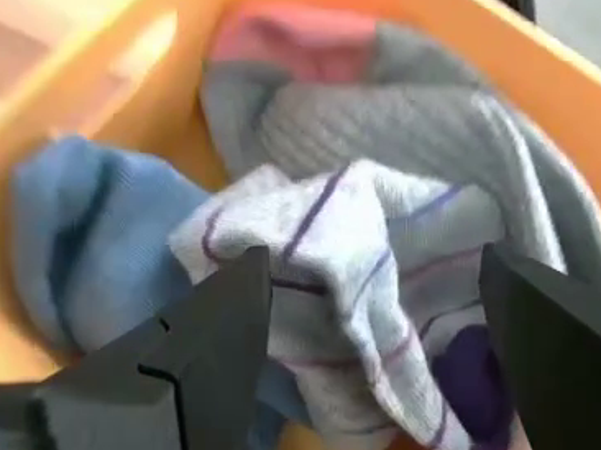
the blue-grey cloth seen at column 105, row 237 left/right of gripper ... left
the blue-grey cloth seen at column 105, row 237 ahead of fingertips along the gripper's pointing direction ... 3.1 centimeters
